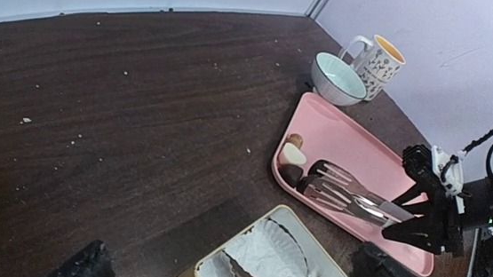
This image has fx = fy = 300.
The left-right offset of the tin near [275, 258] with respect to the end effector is 0.042 m right.
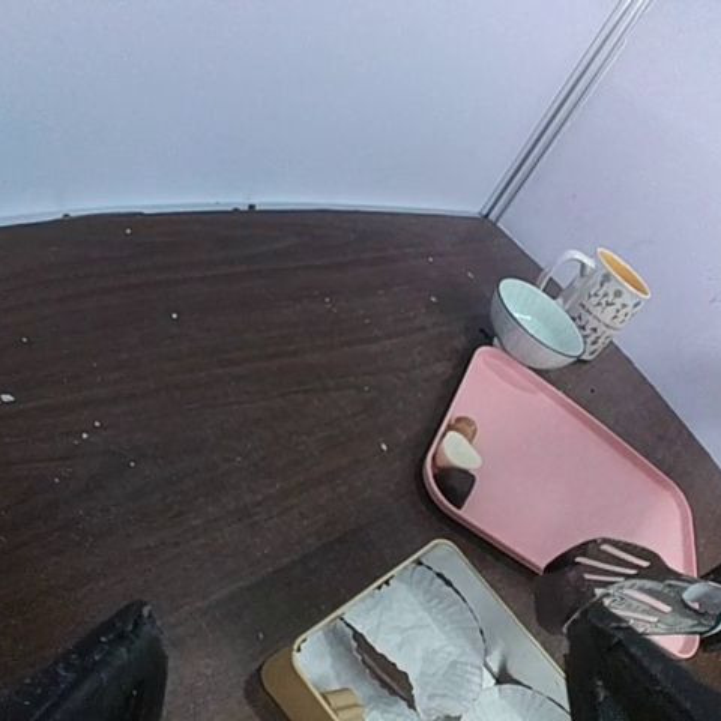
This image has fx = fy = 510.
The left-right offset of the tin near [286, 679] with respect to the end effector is 0.034 m left.
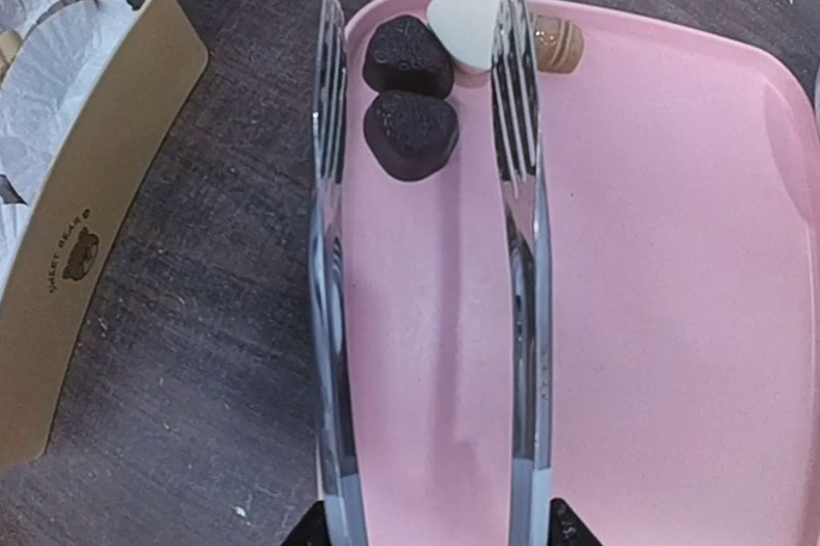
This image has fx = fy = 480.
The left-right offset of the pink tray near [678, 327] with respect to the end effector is 0.092 m right.
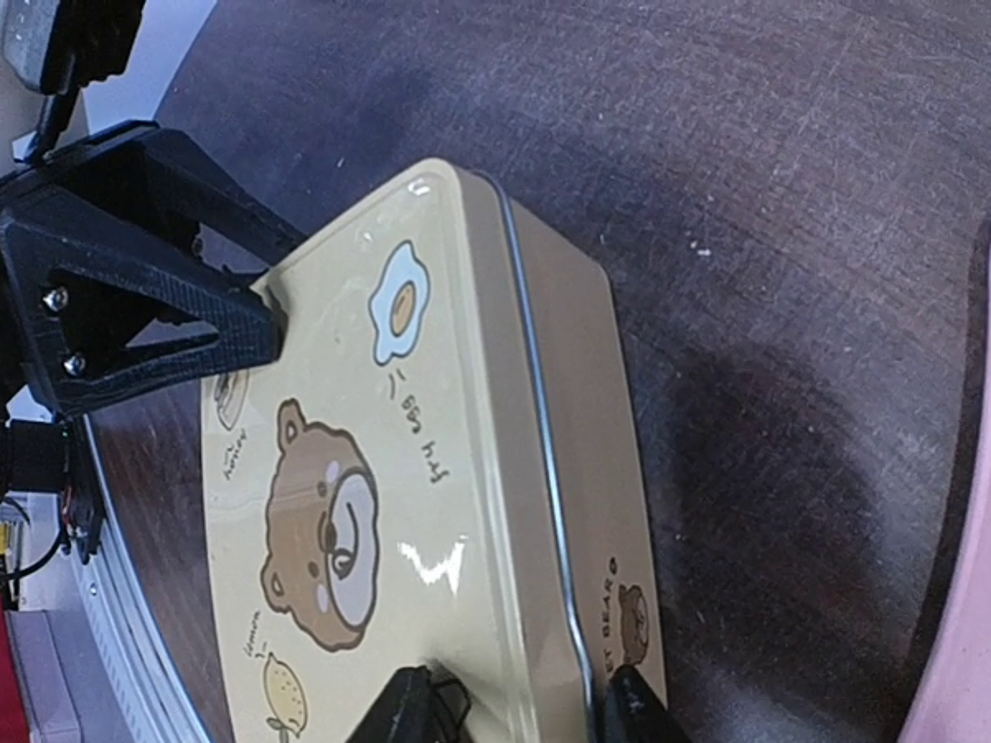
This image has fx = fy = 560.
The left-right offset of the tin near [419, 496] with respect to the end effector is 0.017 m left.
